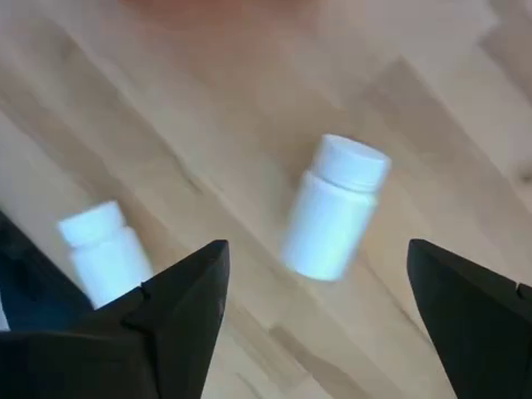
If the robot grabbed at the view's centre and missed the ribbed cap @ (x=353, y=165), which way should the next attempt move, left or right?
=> Right
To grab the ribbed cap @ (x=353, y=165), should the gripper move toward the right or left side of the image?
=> Right
